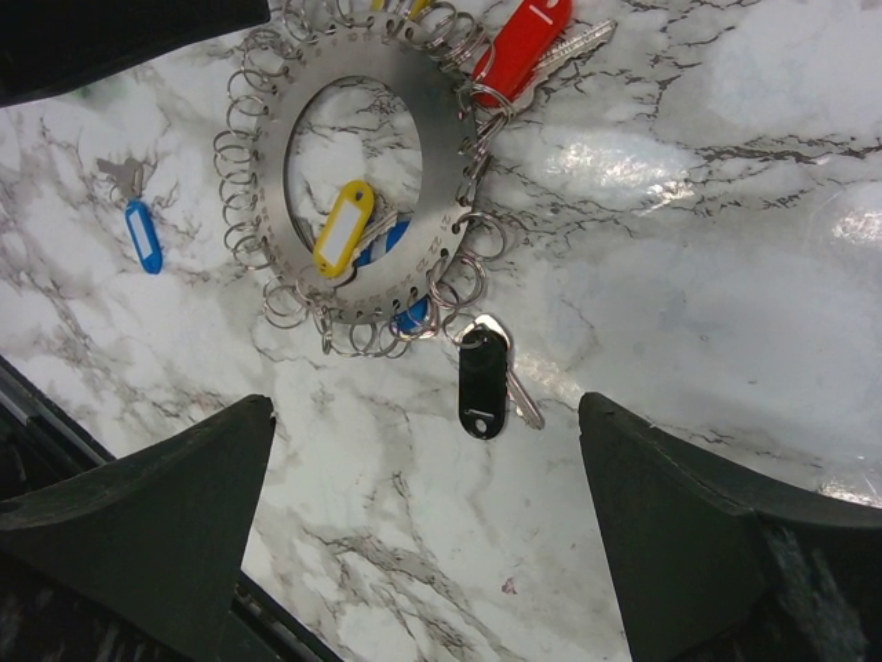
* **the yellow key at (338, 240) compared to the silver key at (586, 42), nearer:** silver key
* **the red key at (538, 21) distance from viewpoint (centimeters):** 19.8
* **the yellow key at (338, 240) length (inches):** 1.9
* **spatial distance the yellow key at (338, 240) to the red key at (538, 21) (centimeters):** 12.4
